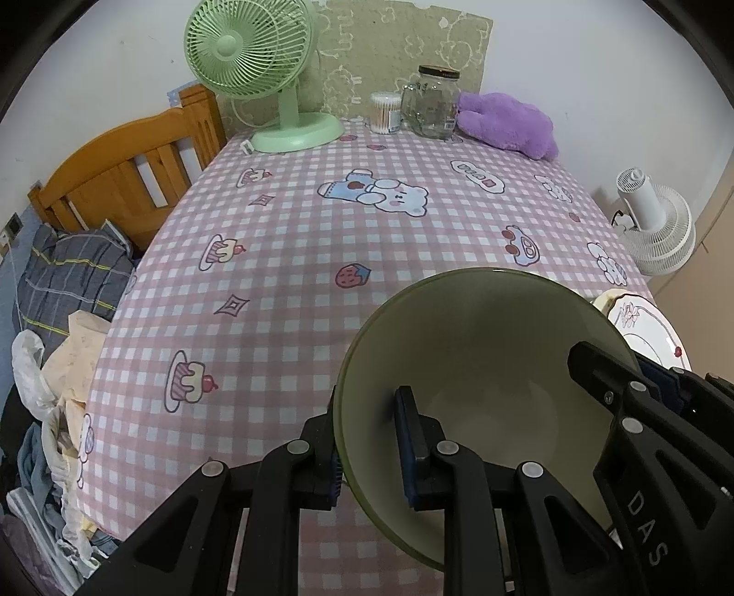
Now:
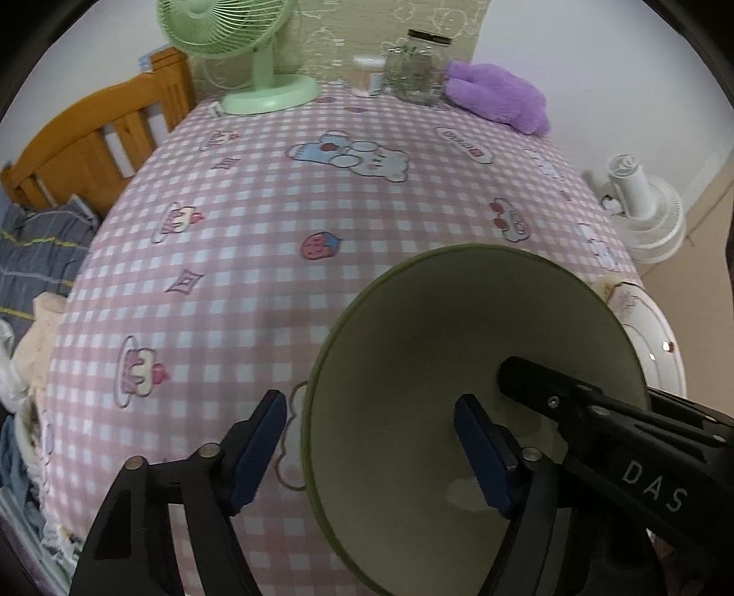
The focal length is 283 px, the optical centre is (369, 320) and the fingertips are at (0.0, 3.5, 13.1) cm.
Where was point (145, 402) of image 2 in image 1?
[194, 407]
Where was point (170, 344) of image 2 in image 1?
[219, 358]
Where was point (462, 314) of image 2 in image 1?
[467, 327]
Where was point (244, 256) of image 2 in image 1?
[285, 284]
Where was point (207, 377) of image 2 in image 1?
[253, 386]
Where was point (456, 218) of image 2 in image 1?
[471, 247]
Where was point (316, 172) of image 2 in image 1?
[345, 209]
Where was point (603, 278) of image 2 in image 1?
[608, 292]
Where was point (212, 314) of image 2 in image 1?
[258, 333]
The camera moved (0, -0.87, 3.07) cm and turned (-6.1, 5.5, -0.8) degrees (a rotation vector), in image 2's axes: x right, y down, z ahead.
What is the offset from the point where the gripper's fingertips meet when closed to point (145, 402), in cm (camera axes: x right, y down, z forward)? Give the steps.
Same point in image 1: (194, 407)
Lens distortion: too large to triangulate
Depth by eye: about 14.1 cm
Right of the camera: about -15.2 cm
Down from the camera: about 5.6 cm
Offset = (right, down, depth) - fingertips = (-15.2, 5.6, 14.1) - (0.0, 3.5, 13.1) = (-15.2, 2.1, 1.0) cm
Between the fingers? no
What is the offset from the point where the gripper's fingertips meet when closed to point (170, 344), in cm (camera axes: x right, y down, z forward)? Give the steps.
Same point in image 1: (219, 358)
Lens distortion: large, but it mostly cancels out here
Without the rotation = (219, 358) rotated by (6.1, -5.5, 0.8) degrees = (183, 327)
Disparity in y = 327 - 344 = -17 px
Pixels from centre = 327 - 320 = 7 px
Depth = (focal length * move down - pixels from centre * move ahead) / disparity = (283 * (-0.87) - 7 * 3.07) / (-17) = (-246.21 - 21.49) / (-17) = -267.7 / (-17) = 15.7 cm
Right of the camera: about -13.5 cm
Down from the camera: about 1.6 cm
Offset = (right, down, depth) - fingertips = (-13.5, 1.6, 15.7) - (0.0, 3.5, 13.1) = (-13.5, -1.9, 2.6) cm
Between the fingers? no
